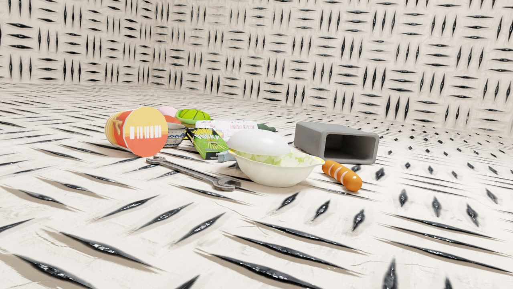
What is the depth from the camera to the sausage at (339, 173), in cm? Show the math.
Edges: (324, 162), (361, 187)
Actual span across the view ≈ 10.5 cm
Apparent span = √((361 - 324)² + (187 - 162)²) = 45 px
Focal length ≈ 370 px
Distance from the camera = focal length × actual span / apparent span = 370 × 10.5 / 45 = 86.3 cm
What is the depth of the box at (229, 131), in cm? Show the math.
Edges: (195, 127), (257, 127)
Actual span across the view ≈ 19.4 cm
Apparent span = 257 - 195 = 62 px
Distance from the camera = focal length × actual span / apparent span = 370 × 19.4 / 62 = 115.8 cm
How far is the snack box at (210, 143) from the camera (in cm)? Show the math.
Edges: (189, 127), (216, 159)
Actual span across the view ≈ 11.6 cm
Apparent span = √((216 - 189)² + (159 - 127)²) = 42 px
Distance from the camera = focal length × actual span / apparent span = 370 × 11.6 / 42 = 102.2 cm
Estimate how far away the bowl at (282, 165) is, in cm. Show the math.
Edges: (236, 162), (324, 162)
Actual span across the view ≈ 19.9 cm
Apparent span = 324 - 236 = 88 px
Distance from the camera = focal length × actual span / apparent span = 370 × 19.9 / 88 = 83.7 cm
